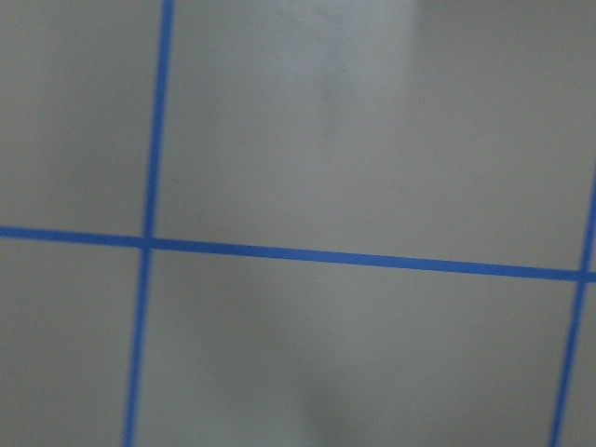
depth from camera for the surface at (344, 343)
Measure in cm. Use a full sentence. The distance between the camera and the surface at (344, 343) comes out to 39.6 centimeters.
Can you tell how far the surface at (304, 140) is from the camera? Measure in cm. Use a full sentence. From where the picture was taken, the surface at (304, 140) is about 37.9 centimeters away.
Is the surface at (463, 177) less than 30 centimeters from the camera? No
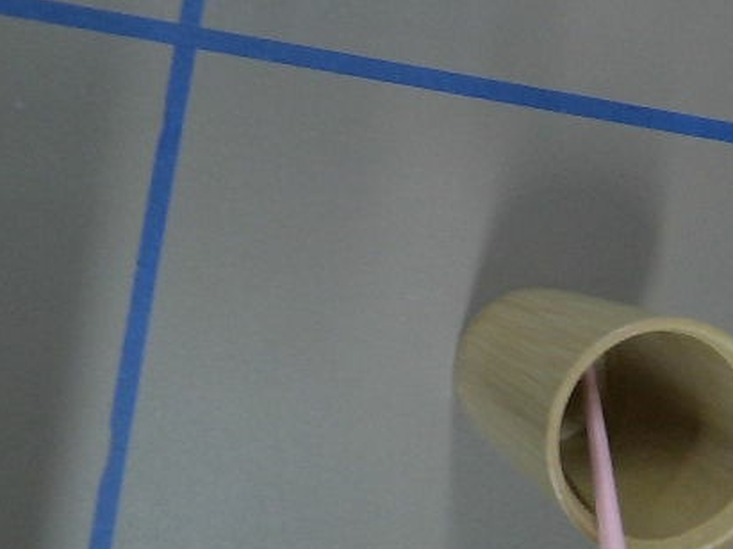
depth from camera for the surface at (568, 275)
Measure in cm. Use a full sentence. The distance between the camera and the surface at (568, 275) comes out to 40.3 centimeters.
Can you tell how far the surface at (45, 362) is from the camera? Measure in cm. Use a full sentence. From where the picture was taken, the surface at (45, 362) is about 37.1 centimeters away.
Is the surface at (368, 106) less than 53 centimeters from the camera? Yes
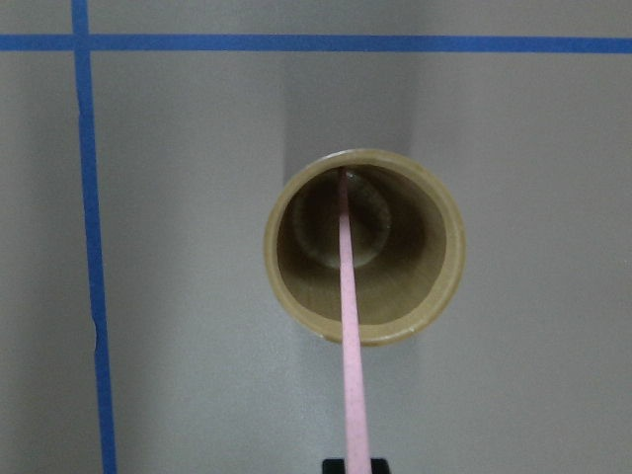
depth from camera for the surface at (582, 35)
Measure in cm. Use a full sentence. The distance between the camera and the surface at (582, 35) comes out to 30.1 centimeters.
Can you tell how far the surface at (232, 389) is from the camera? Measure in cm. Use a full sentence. From where the picture was taken, the surface at (232, 389) is about 32.5 centimeters away.
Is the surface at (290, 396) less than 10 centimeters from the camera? No
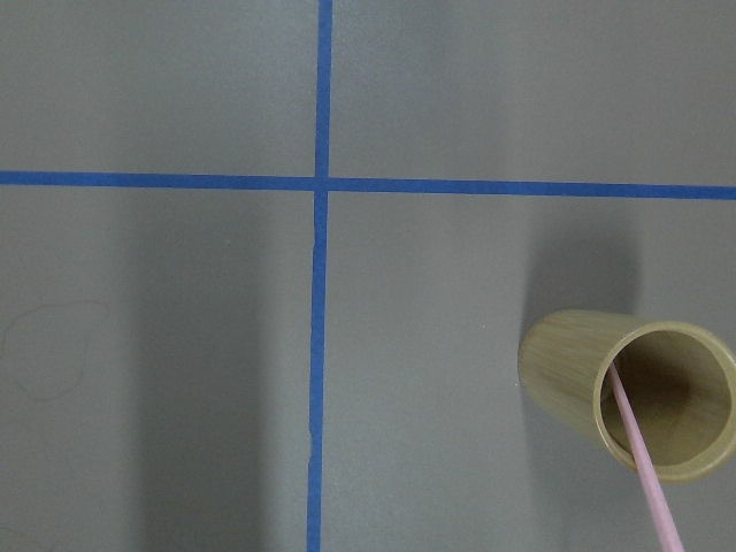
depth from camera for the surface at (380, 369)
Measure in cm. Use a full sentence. The distance between the camera and the surface at (380, 369) comes out to 39.3 centimeters.
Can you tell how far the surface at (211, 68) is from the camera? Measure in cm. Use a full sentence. From where the picture was taken, the surface at (211, 68) is about 39.0 centimeters away.
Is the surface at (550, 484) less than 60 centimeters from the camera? Yes
